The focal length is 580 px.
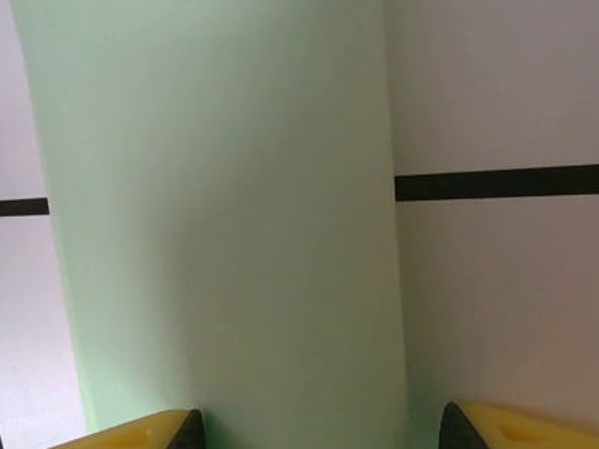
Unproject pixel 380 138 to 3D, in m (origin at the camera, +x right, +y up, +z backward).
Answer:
(0.012, 0.013, -0.086)

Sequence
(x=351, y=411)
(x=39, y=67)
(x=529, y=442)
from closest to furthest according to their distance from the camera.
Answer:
(x=529, y=442) → (x=351, y=411) → (x=39, y=67)

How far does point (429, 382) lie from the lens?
0.306 ft

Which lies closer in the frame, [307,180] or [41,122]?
[307,180]

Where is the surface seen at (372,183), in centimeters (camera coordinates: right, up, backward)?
(1.1, 0.6, -8.7)

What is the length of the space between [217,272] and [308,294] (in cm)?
1.9

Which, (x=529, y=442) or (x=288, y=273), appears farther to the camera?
(x=288, y=273)

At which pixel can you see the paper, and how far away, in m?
(224,204), 0.100 m

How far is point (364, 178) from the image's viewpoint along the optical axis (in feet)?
0.287

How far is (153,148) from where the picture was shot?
0.107m

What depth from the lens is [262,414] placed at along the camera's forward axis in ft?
0.341

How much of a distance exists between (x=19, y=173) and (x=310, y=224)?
0.078 m

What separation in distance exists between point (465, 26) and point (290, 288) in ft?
0.159

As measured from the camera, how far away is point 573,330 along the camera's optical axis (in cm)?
8.1

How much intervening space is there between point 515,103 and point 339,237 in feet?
0.106

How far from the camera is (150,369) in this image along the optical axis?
121 mm

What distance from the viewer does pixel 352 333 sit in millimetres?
93

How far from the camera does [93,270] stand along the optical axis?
0.125 m
